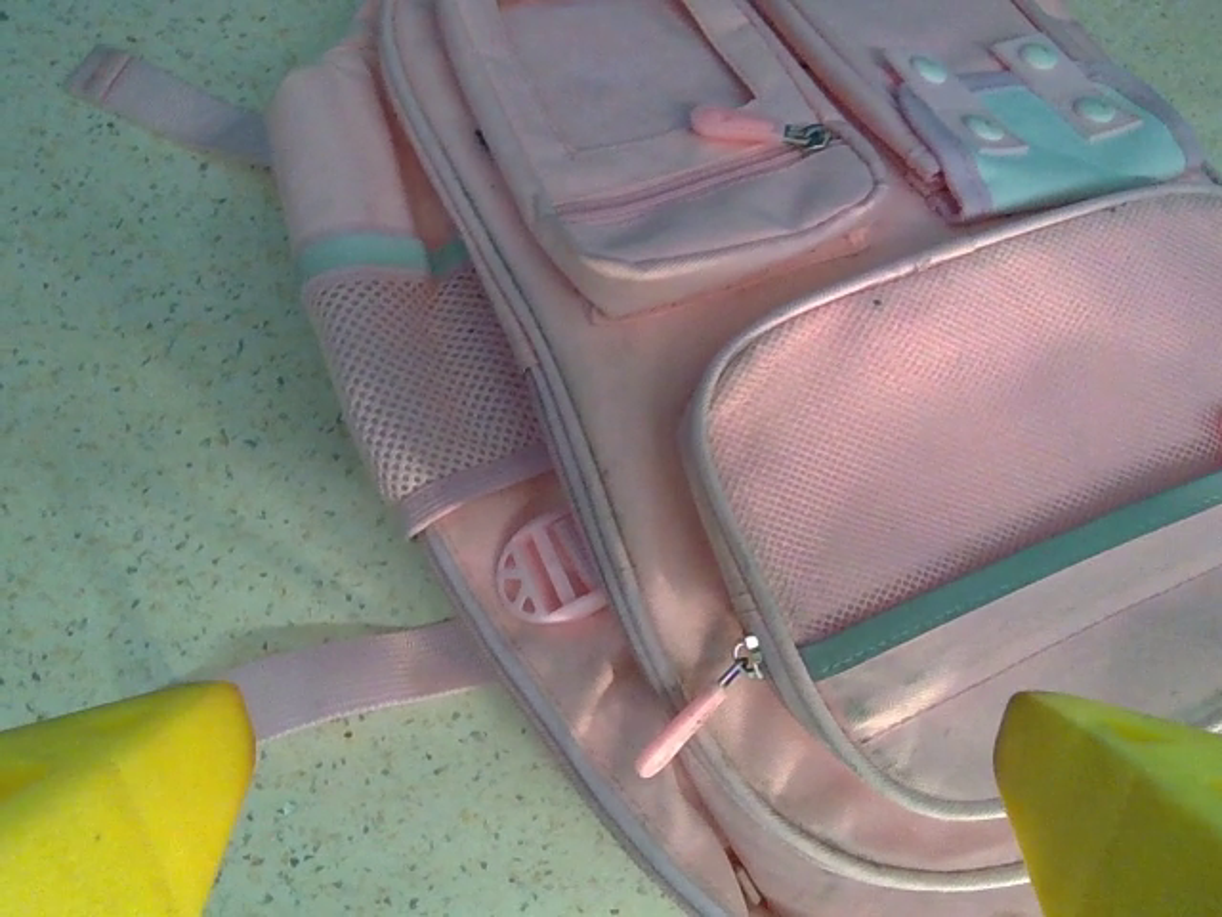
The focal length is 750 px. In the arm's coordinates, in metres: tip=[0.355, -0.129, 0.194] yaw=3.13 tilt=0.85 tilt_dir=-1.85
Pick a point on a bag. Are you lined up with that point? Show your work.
Bag: pixel (770, 339)
Where the gripper would land if lowered vertically: (478, 721)
Gap right in the picture ≈ 0.061 m
Gap up in the picture ≈ 0.099 m
Picture right, in the arm's axes = (cos(yaw), sin(yaw)) = (cos(3.13), sin(3.13)) = (-1.000, 0.012)
Picture up, in the arm's axes = (-sin(yaw), cos(yaw)) = (-0.012, -1.000)
Move = gap right * picture right + gap up * picture up = 0.061 * (-1.000, 0.012) + 0.099 * (-0.012, -1.000) = (-0.062, -0.098) m
New position = tip + move = (0.355, -0.129) + (-0.062, -0.098) = (0.293, -0.227) m
Distance to move = sqrt((-0.062)^2 + (-0.098)^2) = 0.116 m
Lined up (within 0.02 m)? 0.116 >= 0.02, so no
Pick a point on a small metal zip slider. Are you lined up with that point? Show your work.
Small metal zip slider: pixel (659, 753)
Where the gripper would land if lowered vertically: (478, 721)
Gap right in the picture ≈ 0.038 m
Gap up in the picture ≈ -0.007 m
Picture right, in the arm's axes = (cos(yaw), sin(yaw)) = (cos(3.13), sin(3.13)) = (-1.000, 0.012)
Picture up, in the arm's axes = (-sin(yaw), cos(yaw)) = (-0.012, -1.000)
Move = gap right * picture right + gap up * picture up = 0.038 * (-1.000, 0.012) + (-0.007) * (-0.012, -1.000) = (-0.038, 0.007) m
New position = tip + move = (0.355, -0.129) + (-0.038, 0.007) = (0.317, -0.122) m
Distance to move = sqrt((-0.038)^2 + 0.007^2) = 0.039 m
Lined up (within 0.02 m)? 0.039 >= 0.02, so no
